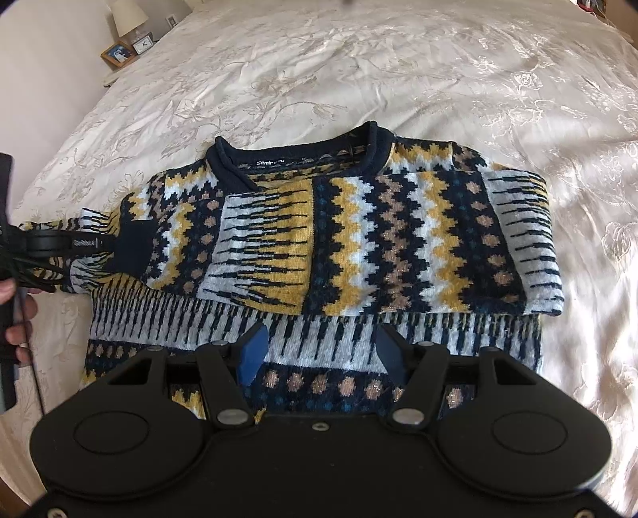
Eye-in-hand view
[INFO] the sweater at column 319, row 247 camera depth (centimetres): 21.2
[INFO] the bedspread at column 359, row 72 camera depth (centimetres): 32.7
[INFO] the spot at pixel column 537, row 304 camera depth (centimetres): 13.7
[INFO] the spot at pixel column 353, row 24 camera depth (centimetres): 44.1
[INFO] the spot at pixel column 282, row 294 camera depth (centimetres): 19.9
